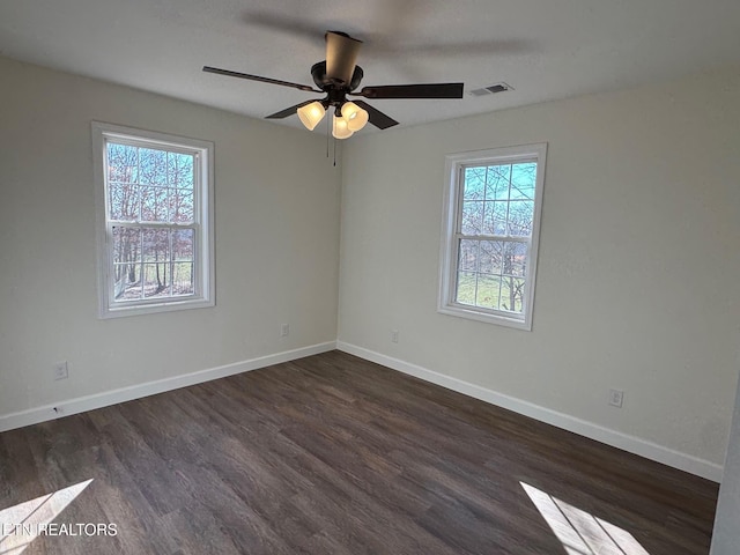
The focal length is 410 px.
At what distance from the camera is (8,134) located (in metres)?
2.65

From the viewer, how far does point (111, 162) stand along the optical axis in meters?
3.16

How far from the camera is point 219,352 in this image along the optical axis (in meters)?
3.91

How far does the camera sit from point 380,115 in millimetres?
2328

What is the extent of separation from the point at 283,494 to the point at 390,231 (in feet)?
8.86

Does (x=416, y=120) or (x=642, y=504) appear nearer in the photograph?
(x=642, y=504)

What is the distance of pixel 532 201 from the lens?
330 centimetres

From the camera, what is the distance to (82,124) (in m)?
2.94

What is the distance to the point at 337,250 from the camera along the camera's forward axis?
478 cm

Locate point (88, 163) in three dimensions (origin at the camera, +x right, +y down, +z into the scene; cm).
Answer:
(-205, -83, 297)

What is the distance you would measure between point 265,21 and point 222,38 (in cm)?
35

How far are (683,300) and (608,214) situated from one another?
0.72m

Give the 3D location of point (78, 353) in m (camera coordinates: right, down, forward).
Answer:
(-2.21, 0.57, 3.08)

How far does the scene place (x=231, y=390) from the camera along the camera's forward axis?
143 inches

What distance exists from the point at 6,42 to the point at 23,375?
213 cm

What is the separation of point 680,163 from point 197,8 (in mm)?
2899

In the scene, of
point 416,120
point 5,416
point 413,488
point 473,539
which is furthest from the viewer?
point 416,120

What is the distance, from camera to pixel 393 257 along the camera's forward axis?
13.9ft

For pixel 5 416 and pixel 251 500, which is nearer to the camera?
pixel 251 500

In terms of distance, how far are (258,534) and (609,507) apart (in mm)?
1883

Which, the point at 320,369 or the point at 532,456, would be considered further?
the point at 320,369

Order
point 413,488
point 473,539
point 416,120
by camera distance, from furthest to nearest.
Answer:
point 416,120, point 413,488, point 473,539

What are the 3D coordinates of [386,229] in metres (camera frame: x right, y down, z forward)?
(0.18, -0.50, 4.28)
